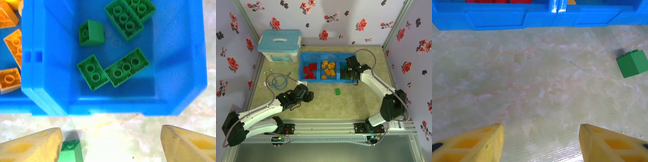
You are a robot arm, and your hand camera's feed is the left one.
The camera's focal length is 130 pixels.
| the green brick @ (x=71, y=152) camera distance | 19.4 centimeters |
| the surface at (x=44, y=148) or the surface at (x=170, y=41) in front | the surface at (x=44, y=148) |
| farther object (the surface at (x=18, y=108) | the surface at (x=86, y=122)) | the surface at (x=86, y=122) |
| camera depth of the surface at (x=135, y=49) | 20.0 centimeters |
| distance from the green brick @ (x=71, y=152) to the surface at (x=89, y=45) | 17.0 centimeters |
